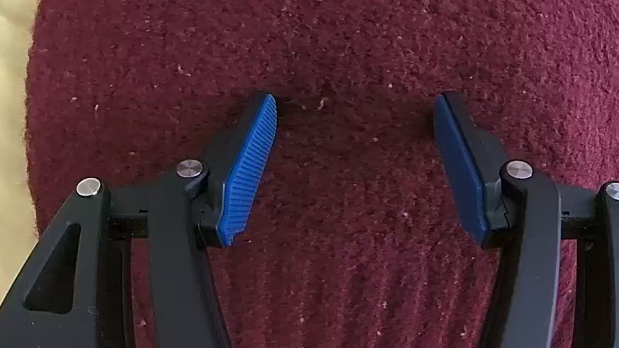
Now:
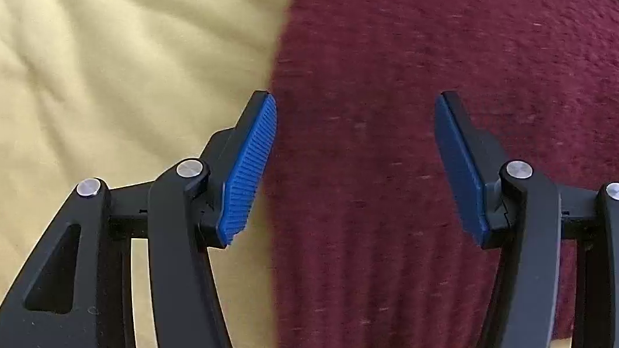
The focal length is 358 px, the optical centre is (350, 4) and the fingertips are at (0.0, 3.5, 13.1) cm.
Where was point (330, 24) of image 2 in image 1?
out of view
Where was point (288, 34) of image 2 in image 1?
[36, 14]
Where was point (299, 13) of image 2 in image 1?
out of view
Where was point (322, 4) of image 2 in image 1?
out of view
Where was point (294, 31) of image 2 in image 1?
[40, 10]
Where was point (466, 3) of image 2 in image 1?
out of view
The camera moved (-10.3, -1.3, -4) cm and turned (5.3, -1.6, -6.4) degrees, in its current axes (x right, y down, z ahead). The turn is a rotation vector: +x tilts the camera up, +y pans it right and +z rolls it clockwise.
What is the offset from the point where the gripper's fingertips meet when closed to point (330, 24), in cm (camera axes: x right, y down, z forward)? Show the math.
Match in image 1: out of view, so can't triangulate
Depth by eye ≈ 16.0 cm
Right of the camera = (x − centre x) × depth ÷ focal length = (330 − 350) × 16.0 ÷ 358 = -0.9 cm
Down from the camera = (y − centre y) × depth ÷ focal length = (24 − 4) × 16.0 ÷ 358 = 0.9 cm
Offset = (right, down, depth) − fingertips = (-0.9, 0.9, 16.0) − (0.0, 3.5, 13.1) = (-0.9, -2.6, 2.9) cm
Between the fingers? no
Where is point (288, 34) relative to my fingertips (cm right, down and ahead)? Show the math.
Match in image 1: (36, 14)
Lens distortion: too large to triangulate
Depth by eye ≈ 15.5 cm
Right of the camera = (x − centre x) × depth ÷ focal length = (288 − 350) × 15.5 ÷ 358 = -2.7 cm
Down from the camera = (y − centre y) × depth ÷ focal length = (34 − 4) × 15.5 ÷ 358 = 1.3 cm
Offset = (right, down, depth) − fingertips = (-2.7, 1.3, 15.5) − (0.0, 3.5, 13.1) = (-2.7, -2.2, 2.4) cm
Between the fingers? no
